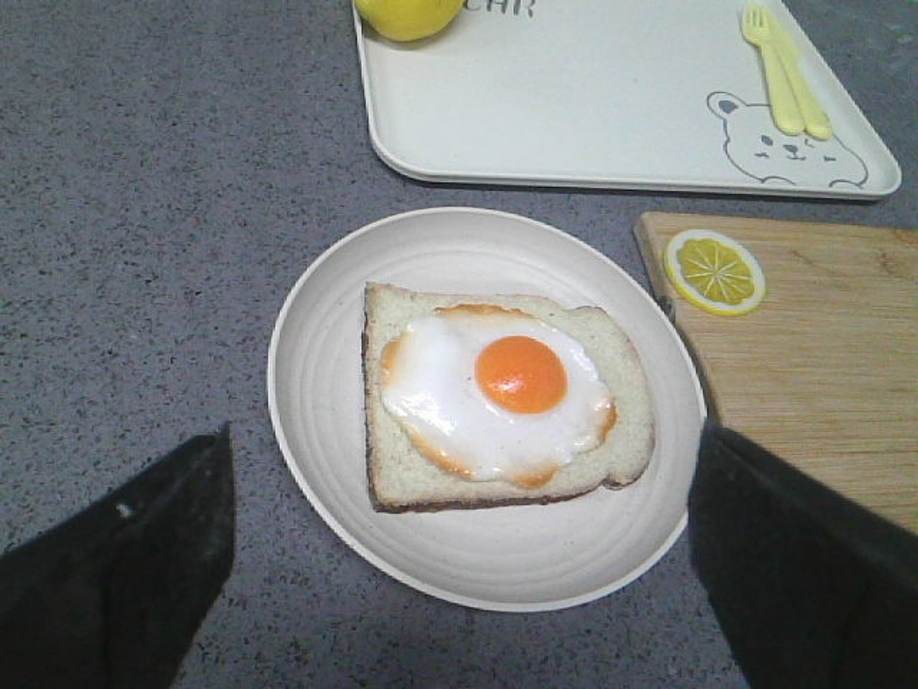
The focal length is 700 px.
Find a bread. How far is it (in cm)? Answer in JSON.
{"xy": [406, 481], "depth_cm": 28.5}
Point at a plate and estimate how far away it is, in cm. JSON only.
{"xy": [524, 559], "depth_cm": 29.0}
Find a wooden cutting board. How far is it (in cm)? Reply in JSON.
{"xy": [811, 373], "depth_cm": 36.8}
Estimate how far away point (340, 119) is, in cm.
42.2
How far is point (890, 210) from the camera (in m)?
0.490
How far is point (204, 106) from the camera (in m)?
0.403
